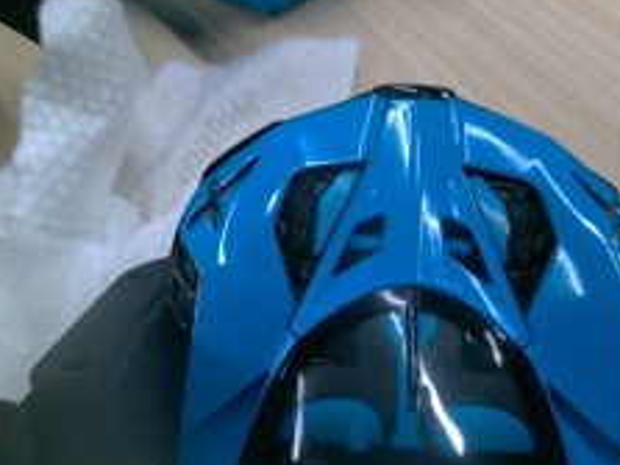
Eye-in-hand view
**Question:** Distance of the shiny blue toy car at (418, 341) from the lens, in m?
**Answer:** 0.068 m

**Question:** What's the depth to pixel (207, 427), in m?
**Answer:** 0.071 m

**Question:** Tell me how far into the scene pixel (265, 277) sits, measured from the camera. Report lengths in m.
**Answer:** 0.072 m

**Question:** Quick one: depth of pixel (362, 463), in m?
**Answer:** 0.067 m

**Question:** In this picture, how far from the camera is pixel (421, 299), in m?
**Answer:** 0.068 m

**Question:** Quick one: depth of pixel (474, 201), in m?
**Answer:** 0.073 m

